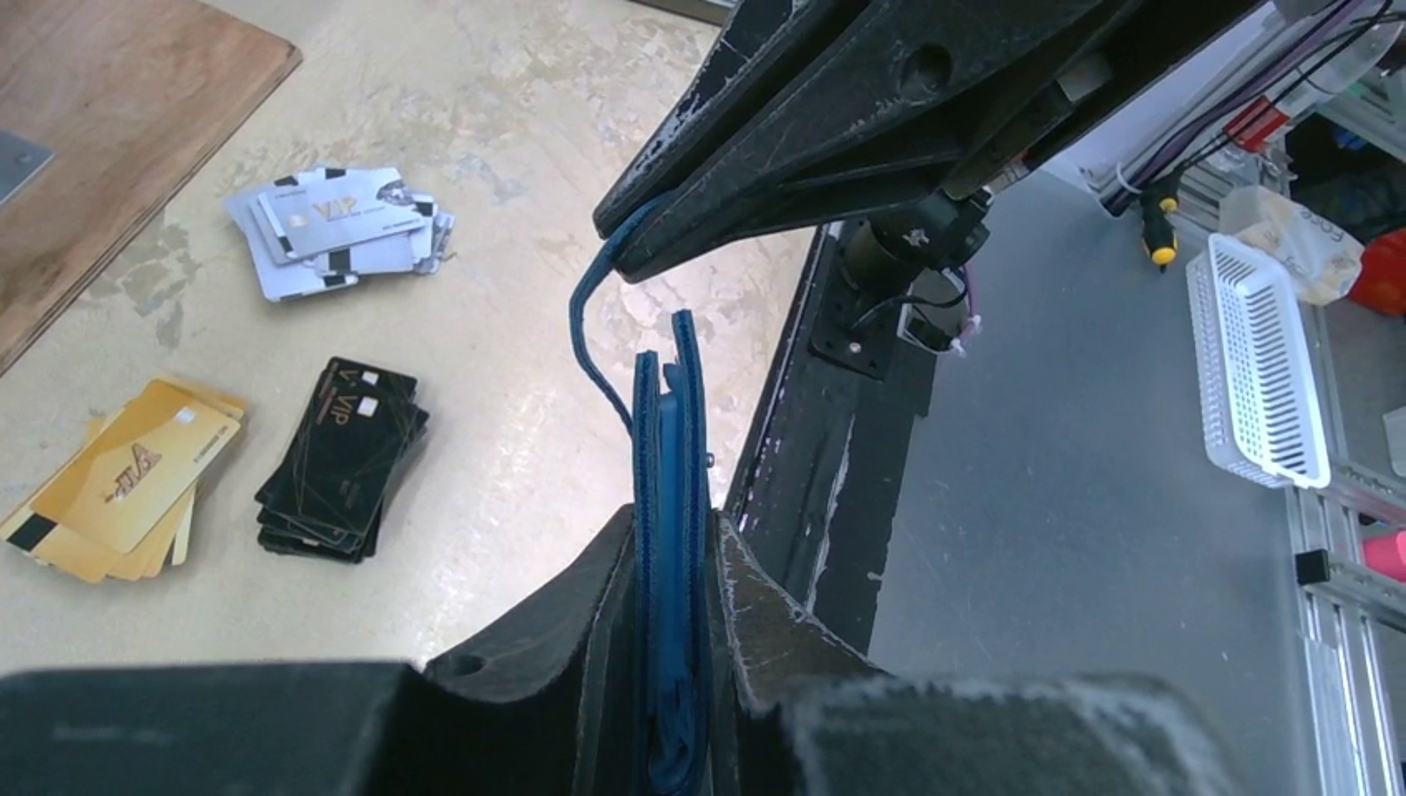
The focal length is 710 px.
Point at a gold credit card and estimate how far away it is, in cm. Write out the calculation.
Pixel: (110, 496)
Edges: (101, 431), (173, 503)
Apparent size = sqrt((173 - 101)^2 + (503 - 431)^2) = 102 px
Physical size ≈ 5.7 cm
Depth = focal length * physical size / apparent size = 710 * 5.7 / 102 = 39.7 cm
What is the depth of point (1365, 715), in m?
0.601
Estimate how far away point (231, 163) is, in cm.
50.0
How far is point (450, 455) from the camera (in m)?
0.464
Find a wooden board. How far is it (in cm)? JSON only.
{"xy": [138, 78], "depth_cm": 49.3}
